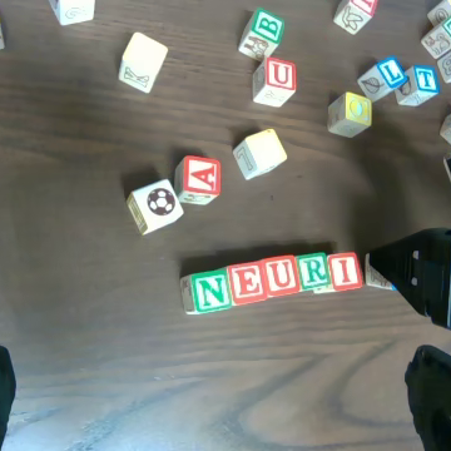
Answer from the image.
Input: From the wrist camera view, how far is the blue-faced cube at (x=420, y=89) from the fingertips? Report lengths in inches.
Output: 17.1 inches
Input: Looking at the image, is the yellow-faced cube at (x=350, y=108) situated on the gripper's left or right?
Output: Right
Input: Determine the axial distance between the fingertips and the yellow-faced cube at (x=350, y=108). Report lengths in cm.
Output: 32.5 centimetres
